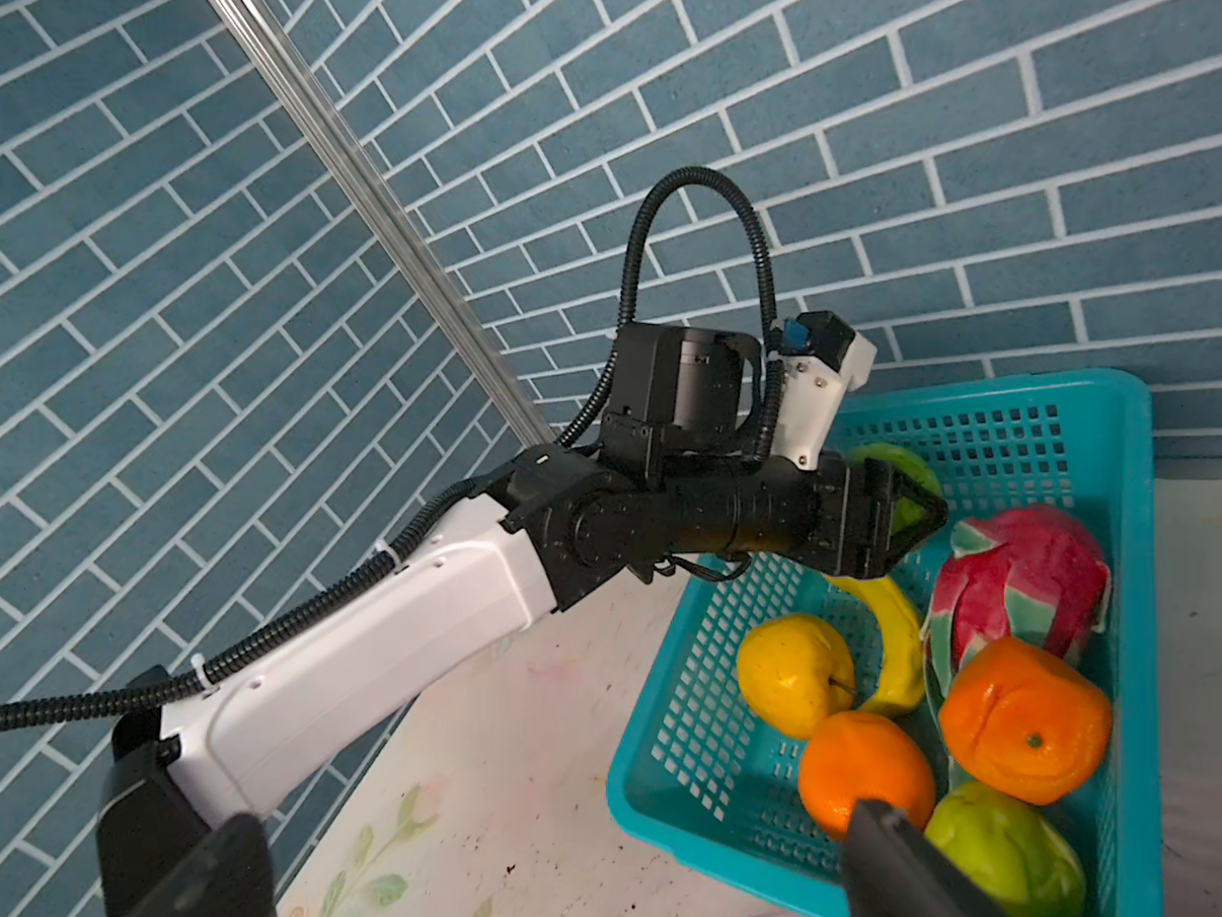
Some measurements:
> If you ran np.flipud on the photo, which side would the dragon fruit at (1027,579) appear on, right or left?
right
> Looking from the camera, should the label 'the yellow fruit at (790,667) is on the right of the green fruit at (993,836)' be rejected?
yes
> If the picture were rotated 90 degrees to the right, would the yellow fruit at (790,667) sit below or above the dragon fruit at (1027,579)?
above
